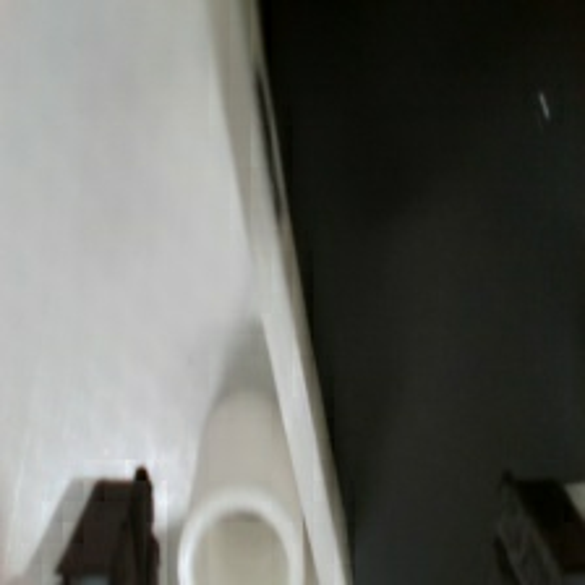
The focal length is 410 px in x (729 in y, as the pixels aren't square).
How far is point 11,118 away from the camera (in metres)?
0.100

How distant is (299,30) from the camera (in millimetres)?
100

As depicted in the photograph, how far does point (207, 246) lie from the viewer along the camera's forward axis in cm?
11.0

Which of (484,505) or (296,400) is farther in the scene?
(484,505)

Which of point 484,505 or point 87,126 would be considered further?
point 484,505

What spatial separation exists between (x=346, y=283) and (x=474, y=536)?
0.071 metres

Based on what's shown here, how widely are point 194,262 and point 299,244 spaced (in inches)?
1.12

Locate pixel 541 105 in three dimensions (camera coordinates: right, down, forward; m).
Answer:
(0.063, -0.026, 0.106)

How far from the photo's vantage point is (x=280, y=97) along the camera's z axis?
0.104 m

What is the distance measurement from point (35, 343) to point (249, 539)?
69 mm

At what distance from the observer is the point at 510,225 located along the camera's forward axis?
0.373 ft

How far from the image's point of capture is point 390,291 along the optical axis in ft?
0.383

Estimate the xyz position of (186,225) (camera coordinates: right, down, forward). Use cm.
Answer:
(-2.9, -0.9, 10.9)

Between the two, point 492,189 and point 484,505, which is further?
point 484,505

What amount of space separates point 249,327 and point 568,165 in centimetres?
8.9

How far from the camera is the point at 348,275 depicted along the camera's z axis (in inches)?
4.54

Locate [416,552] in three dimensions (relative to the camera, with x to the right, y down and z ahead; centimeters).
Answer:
(4.1, 5.1, 14.2)

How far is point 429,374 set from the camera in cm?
12.4

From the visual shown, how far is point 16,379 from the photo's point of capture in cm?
11.9

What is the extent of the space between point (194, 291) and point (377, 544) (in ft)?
0.256

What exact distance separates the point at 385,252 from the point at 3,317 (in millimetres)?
106
